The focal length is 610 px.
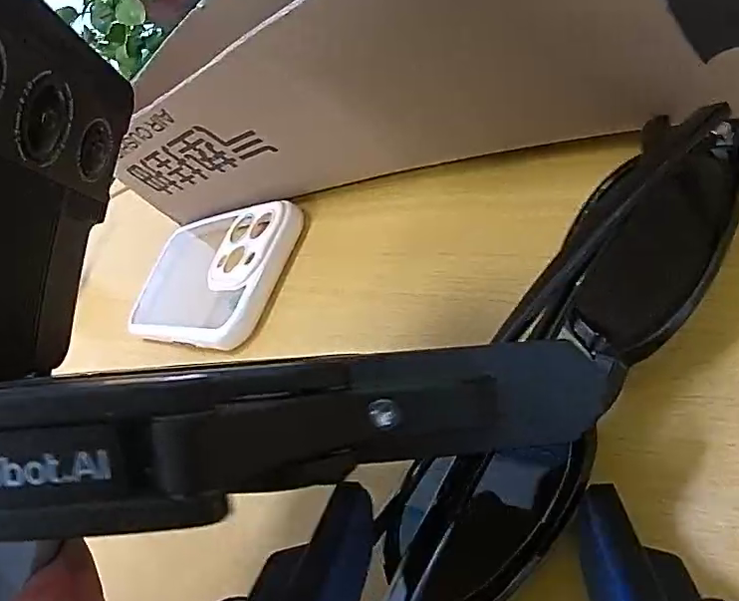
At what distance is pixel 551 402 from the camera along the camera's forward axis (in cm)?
10.1

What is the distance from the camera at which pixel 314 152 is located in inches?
9.61

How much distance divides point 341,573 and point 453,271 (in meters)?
0.120

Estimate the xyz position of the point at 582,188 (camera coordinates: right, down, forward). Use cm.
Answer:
(6.3, -3.4, 17.6)

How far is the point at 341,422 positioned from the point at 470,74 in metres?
0.120

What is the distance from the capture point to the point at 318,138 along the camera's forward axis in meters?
0.232

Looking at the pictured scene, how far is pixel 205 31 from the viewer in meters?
0.386

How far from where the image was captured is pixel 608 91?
0.502 ft

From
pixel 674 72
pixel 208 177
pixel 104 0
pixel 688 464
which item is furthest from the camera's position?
pixel 104 0

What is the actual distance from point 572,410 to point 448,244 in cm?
11.1

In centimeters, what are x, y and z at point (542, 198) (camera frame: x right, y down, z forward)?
(5.4, -3.2, 18.5)

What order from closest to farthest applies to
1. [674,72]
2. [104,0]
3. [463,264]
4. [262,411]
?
[262,411]
[674,72]
[463,264]
[104,0]

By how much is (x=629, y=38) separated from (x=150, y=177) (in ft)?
0.865

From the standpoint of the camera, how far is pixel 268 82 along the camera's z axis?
205mm

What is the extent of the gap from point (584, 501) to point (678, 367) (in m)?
0.042

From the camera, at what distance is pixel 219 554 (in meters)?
0.212

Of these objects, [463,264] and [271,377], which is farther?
[463,264]

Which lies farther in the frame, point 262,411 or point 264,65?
point 264,65

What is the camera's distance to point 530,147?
19.3 cm

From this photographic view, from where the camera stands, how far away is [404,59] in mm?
172

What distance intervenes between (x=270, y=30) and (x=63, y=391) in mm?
138

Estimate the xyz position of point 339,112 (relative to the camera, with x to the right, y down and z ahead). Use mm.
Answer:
(-12, -66, 210)

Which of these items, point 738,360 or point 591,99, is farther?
point 591,99
